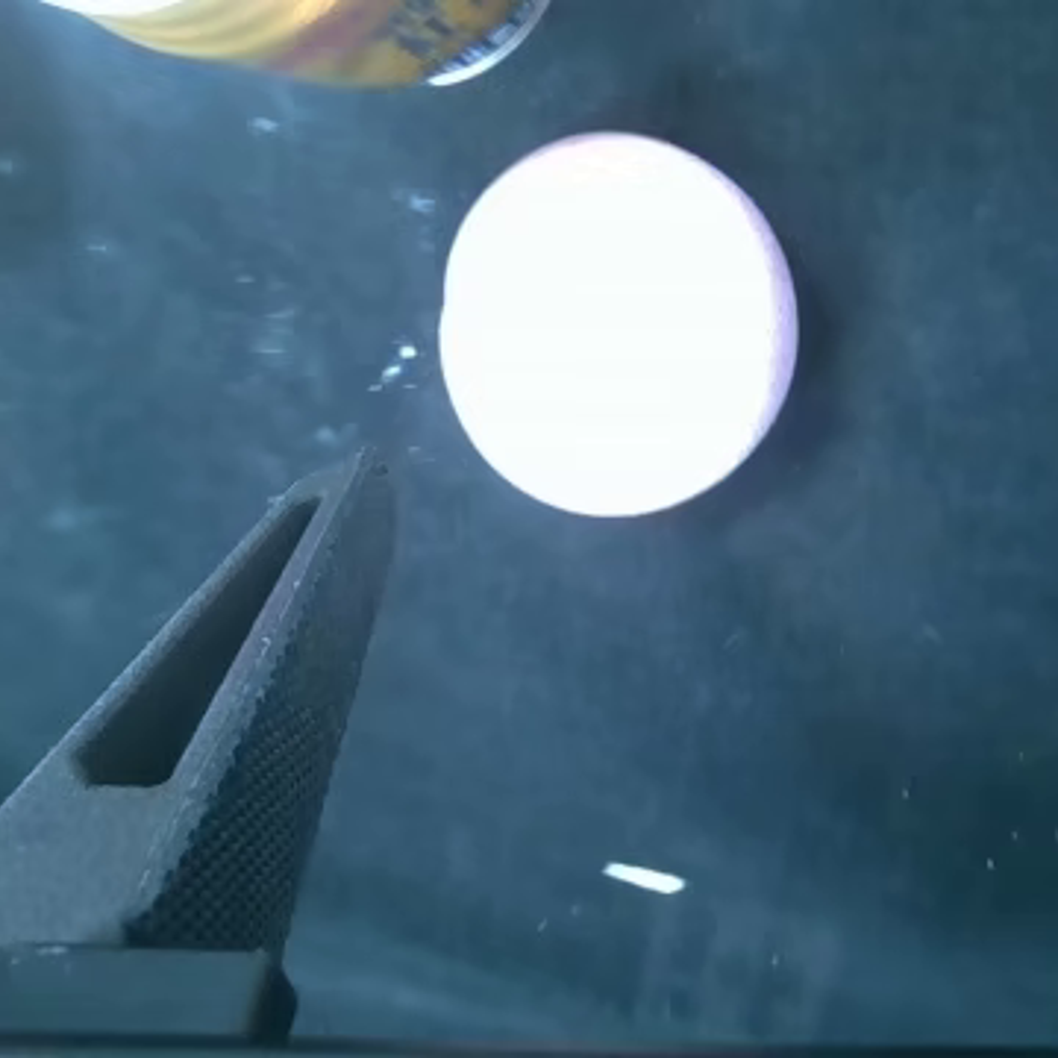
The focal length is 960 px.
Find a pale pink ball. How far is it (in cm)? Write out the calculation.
Position in the image: (621, 324)
Edge pixels: (618, 133), (618, 515)
Apparent span = 515 - 133 = 382 px
True span ≈ 6.7 cm
Distance = focal length * true span / apparent span = 960 * 6.7 / 382 = 16.8 cm
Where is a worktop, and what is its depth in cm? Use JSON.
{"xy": [965, 265], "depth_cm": 18.6}
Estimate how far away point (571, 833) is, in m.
0.255
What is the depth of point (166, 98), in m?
0.203
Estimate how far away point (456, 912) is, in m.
0.273
